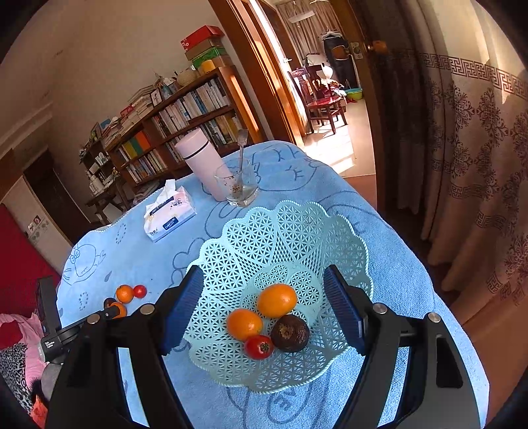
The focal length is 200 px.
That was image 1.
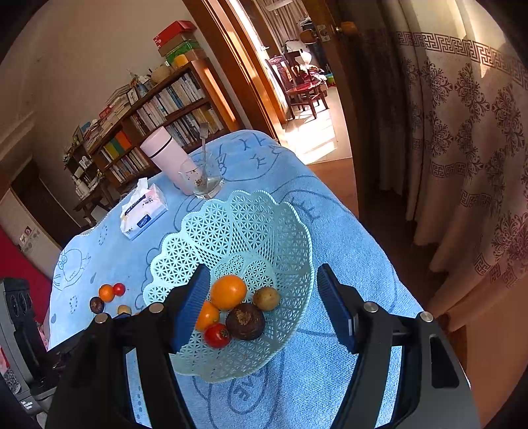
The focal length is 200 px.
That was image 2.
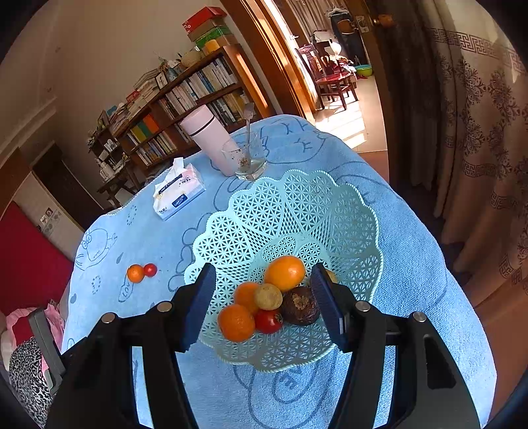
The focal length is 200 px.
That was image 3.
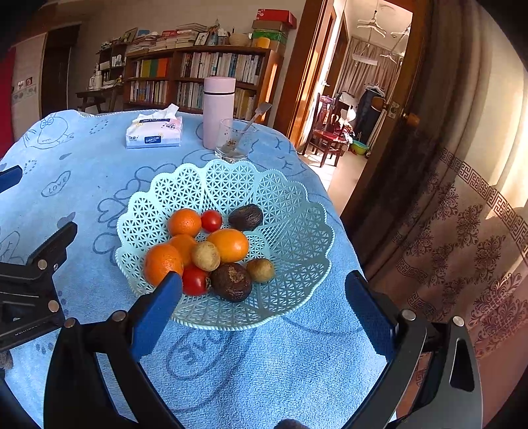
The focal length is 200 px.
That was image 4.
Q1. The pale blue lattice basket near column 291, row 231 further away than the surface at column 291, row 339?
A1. yes

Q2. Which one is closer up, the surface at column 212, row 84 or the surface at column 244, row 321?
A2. the surface at column 244, row 321

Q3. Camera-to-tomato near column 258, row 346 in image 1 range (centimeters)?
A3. ~16.4 cm

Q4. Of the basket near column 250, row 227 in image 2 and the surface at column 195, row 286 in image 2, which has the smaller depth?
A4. the surface at column 195, row 286 in image 2

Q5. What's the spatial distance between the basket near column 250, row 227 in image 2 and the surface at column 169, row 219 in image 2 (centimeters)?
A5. ~22.9 cm

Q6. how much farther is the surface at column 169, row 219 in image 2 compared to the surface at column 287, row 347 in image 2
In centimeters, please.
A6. ~23.8 cm

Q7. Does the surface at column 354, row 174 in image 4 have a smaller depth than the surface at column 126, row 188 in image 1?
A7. no

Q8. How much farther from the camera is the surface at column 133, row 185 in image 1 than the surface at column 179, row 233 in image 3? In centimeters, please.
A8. 156.6 cm

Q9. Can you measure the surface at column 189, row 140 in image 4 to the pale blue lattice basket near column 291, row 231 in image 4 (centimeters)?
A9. ~34.6 cm

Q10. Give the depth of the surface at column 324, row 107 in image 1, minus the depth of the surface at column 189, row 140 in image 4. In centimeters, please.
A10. 188.8 cm

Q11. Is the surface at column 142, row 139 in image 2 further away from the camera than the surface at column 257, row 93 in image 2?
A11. yes

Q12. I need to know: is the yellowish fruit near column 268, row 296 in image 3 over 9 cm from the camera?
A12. yes

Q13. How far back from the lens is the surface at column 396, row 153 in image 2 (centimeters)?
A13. ~80.7 cm

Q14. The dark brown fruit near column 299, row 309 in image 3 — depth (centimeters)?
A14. ~16.9 cm

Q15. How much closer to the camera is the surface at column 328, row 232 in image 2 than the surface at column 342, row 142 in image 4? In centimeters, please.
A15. 251.7 cm

